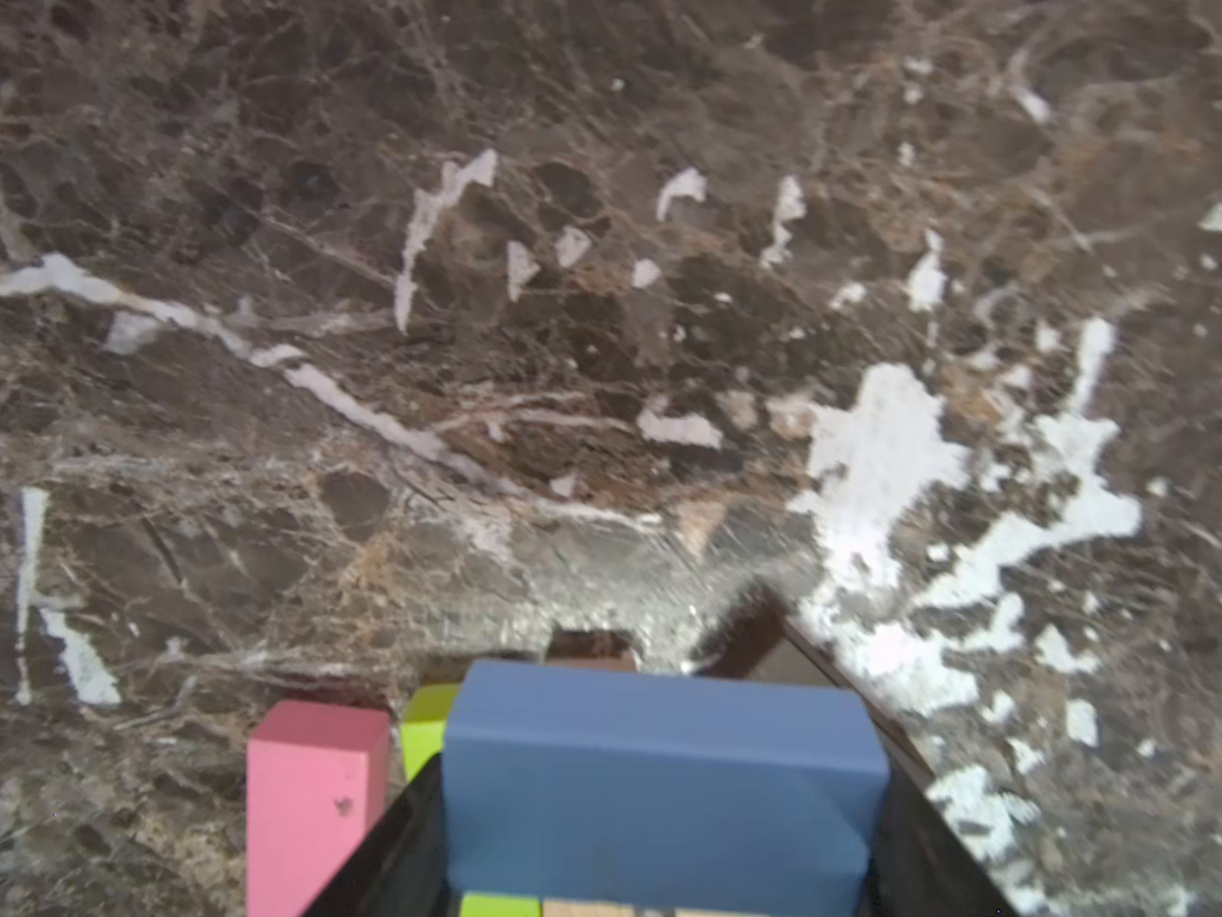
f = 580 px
1. Could you tell me how long the light blue block at (653, 791) is in the real world?
6.2 centimetres
2. How far from the camera would you say the light blue block at (653, 791) is?
8.0 centimetres
